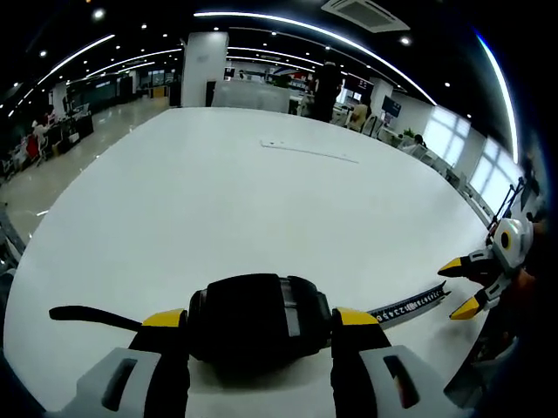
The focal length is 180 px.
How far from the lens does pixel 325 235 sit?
0.228 meters

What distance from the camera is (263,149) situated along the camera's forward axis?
1.304 ft

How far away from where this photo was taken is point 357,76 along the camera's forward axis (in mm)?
3940

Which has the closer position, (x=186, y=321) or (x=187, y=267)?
(x=186, y=321)

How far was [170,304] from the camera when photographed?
0.137 m

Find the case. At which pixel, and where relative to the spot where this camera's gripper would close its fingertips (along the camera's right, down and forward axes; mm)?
(260, 317), offset (-8, -14, -40)

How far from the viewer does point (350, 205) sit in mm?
288

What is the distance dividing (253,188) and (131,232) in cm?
18.7

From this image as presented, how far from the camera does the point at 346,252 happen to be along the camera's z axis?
8.35 inches

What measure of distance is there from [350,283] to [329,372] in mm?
99

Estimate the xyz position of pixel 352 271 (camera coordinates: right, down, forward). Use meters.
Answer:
(0.096, 0.060, 0.192)

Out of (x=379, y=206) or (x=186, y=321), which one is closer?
(x=186, y=321)

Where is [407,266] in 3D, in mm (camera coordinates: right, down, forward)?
(201, 68, 207)

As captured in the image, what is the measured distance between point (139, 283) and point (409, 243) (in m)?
0.378

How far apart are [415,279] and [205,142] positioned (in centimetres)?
49.2

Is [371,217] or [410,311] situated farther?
[371,217]

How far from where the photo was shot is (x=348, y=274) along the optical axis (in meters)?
0.189

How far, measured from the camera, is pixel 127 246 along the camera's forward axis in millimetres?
169
